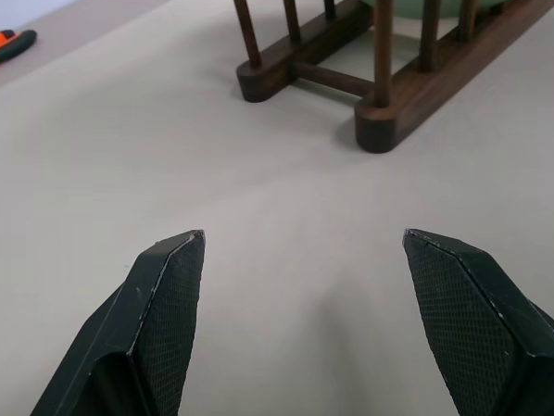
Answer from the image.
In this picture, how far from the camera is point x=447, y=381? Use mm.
Around 80 millimeters

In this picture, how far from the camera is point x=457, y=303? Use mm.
Around 75 millimeters

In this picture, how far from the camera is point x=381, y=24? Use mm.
Around 155 millimeters

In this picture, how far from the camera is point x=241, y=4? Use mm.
Around 210 millimeters

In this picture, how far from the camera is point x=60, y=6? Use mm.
Around 523 millimeters

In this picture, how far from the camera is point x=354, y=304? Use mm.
Around 126 millimeters

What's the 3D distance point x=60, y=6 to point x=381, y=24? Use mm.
Around 558 millimeters

